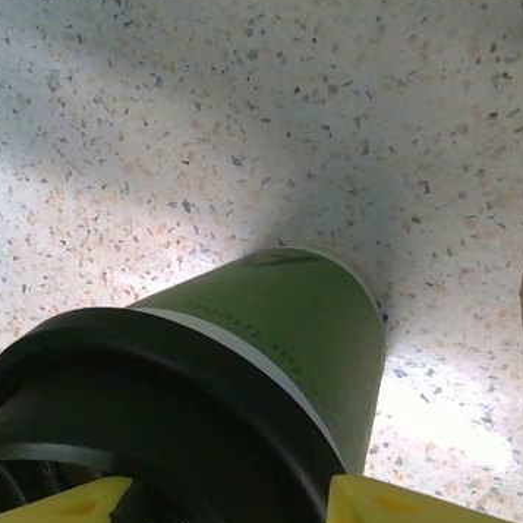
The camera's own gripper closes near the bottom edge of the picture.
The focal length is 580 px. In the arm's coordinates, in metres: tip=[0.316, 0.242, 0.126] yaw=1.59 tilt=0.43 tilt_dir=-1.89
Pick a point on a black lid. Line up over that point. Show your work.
Black lid: at (153, 402)
Where the gripper would land: (234, 503)
Error right in the image ≈ -0.013 m
Error up in the image ≈ 0.017 m
Image right, in the arm's axes = (cos(yaw), sin(yaw)) = (cos(1.59), sin(1.59)) = (-0.019, 1.000)
Image up, in the arm's axes = (-sin(yaw), cos(yaw)) = (-1.000, -0.019)
Move = error right × image right + error up × image up = -0.013 × (-0.019, 1.000) + 0.017 × (-1.000, -0.019) = (-0.017, -0.013) m
Goal = tip + move = (0.316, 0.242) + (-0.017, -0.013) = (0.299, 0.229) m
Length of the move = √((-0.017)² + (-0.013)²) = 0.021 m
Lined up to begin with (within 0.02 m)? 0.021 ≥ 0.02, so no
